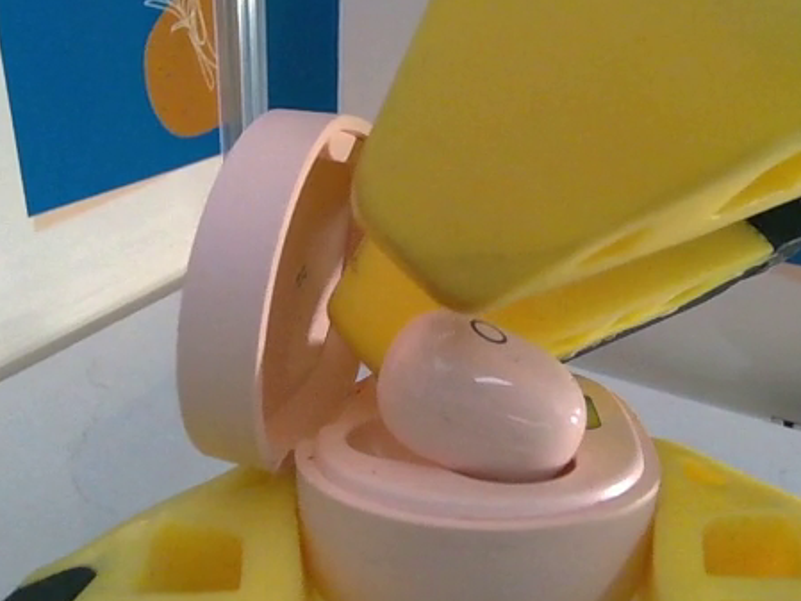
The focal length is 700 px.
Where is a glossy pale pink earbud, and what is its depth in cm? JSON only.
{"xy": [478, 398], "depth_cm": 6.6}
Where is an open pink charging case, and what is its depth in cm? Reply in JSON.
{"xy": [470, 541], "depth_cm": 5.9}
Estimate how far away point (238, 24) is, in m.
0.787
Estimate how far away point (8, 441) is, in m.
0.537
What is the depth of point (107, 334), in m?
0.686
